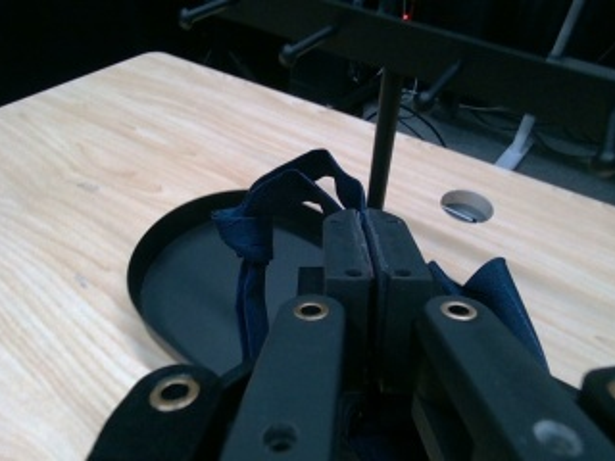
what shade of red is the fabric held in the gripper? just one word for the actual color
blue
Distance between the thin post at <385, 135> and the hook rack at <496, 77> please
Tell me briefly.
They're about 7.0 cm apart.
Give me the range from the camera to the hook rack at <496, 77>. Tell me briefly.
Roughly 17.8 cm.
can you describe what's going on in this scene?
a black gripper is closed around some dark blue fabric above a light wood-grain table. behind it there's a black stand with a round base, a thin pole and a bar with pegs sticking out. the background is dark, with some cables on the floor.
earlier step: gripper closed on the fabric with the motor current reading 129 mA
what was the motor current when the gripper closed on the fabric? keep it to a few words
it was 129 mA
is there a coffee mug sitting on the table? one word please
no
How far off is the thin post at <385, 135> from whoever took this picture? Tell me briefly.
The thin post at <385, 135> sits about 23.5 cm away.
